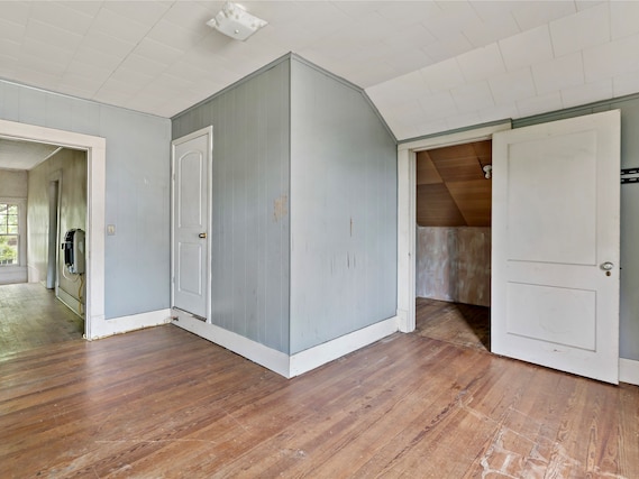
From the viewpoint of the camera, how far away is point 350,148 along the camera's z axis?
3.16m

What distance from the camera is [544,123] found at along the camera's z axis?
2.79m

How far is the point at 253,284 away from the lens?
292 centimetres

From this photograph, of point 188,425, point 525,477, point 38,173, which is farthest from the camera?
point 38,173

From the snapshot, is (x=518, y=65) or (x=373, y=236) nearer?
(x=518, y=65)

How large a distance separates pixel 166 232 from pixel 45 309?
2.34m

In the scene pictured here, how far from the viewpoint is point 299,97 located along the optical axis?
265 centimetres

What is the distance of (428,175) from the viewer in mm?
4500

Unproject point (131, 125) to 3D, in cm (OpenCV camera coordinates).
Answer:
(-210, -128, 372)

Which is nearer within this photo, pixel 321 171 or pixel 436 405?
pixel 436 405

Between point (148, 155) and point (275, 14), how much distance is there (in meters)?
2.50

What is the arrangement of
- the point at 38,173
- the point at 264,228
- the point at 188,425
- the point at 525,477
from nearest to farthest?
the point at 525,477 < the point at 188,425 < the point at 264,228 < the point at 38,173

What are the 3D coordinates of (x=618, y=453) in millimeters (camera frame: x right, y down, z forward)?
(1540, 1107, 1759)

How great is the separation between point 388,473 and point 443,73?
2.85 metres

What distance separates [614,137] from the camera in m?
2.49

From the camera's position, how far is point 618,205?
2.49 metres

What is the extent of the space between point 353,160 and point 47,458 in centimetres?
291

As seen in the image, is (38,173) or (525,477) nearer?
(525,477)

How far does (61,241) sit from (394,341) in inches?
210

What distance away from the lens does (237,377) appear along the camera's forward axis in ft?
8.49

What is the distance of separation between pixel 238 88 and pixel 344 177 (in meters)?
1.27

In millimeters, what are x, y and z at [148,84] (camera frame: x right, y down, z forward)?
(-1586, -1439, 3095)

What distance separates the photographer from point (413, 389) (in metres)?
2.43
